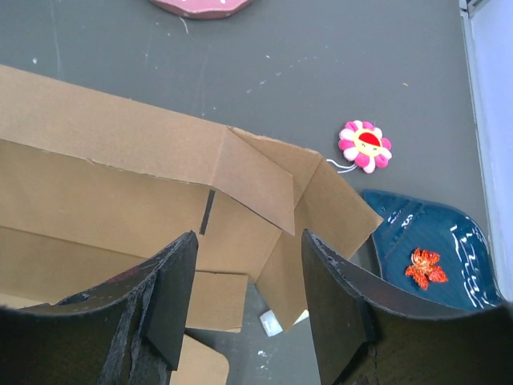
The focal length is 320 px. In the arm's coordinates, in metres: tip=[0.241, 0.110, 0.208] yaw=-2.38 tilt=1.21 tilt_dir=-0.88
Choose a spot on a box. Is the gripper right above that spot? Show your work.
Box: pixel (107, 176)
Going straight down, the gripper lands at: (220, 272)
Offset right in the image: about -0.098 m
Offset up in the image: about 0.067 m
Image right, in the arm's axes = (cos(yaw), sin(yaw)) = (cos(-2.38), sin(-2.38)) = (-0.724, -0.690)
Image up, in the arm's axes = (-sin(yaw), cos(yaw)) = (0.690, -0.724)
Move = offset right * image right + offset up * image up = -0.098 * (-0.724, -0.690) + 0.067 * (0.690, -0.724) = (0.117, 0.019) m
Target = tip + move = (0.241, 0.110) + (0.117, 0.019) = (0.358, 0.129) m
Distance to move = sqrt(0.117^2 + 0.019^2) = 0.119 m
Lined up (within 0.02 m)? 0.119 >= 0.02, so no
